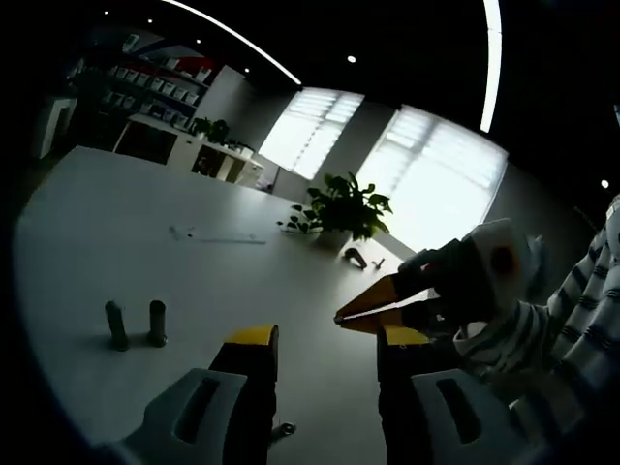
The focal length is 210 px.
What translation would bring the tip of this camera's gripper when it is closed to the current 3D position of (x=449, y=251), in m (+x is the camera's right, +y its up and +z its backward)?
(0.108, 0.046, -0.043)

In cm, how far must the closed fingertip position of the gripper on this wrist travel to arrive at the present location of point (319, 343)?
27.0

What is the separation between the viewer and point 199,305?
266 millimetres

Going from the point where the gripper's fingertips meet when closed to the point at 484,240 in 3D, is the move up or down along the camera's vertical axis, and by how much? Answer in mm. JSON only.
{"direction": "up", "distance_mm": 56}

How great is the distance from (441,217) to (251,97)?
5334mm

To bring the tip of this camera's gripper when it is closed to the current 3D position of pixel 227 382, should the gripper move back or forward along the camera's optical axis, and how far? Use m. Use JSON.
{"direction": "back", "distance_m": 0.060}

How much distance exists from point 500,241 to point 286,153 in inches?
156.27

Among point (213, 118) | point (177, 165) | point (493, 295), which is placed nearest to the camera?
point (493, 295)

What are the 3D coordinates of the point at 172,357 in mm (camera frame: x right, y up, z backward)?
(-180, -144, -164)

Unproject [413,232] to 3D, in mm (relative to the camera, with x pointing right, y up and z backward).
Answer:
(1095, 67, -2364)

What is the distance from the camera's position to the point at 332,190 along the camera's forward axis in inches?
38.17

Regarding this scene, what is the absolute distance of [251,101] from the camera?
4.42m

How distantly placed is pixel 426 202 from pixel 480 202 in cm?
70.9

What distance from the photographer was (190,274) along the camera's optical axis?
0.31 metres

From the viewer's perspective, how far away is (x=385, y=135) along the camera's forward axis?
8.540 feet

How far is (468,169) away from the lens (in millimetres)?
2011

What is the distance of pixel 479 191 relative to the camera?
194.1 centimetres

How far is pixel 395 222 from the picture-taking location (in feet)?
8.15

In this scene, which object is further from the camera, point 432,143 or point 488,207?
point 432,143

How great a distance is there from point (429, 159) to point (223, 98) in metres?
4.80

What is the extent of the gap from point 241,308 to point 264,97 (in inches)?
217.57

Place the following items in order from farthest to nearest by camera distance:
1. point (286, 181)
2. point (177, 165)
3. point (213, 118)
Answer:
point (213, 118)
point (177, 165)
point (286, 181)

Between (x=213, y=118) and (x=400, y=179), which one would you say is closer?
(x=400, y=179)

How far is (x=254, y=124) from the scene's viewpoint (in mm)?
4236

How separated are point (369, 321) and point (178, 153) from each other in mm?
2902

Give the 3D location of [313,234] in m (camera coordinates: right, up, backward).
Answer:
(-0.051, 0.013, -1.005)

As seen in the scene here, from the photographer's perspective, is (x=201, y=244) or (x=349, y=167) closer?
(x=201, y=244)
